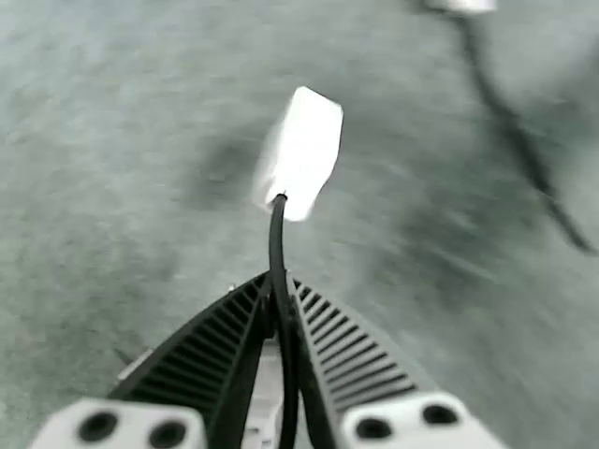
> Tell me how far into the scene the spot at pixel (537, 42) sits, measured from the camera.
roughly 20.5 centimetres
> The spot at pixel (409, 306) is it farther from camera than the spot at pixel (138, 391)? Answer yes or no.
yes
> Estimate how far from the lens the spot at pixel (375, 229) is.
roughly 23.2 centimetres
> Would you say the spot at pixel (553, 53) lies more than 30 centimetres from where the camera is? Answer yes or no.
no
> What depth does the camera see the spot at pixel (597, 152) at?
roughly 20.3 centimetres
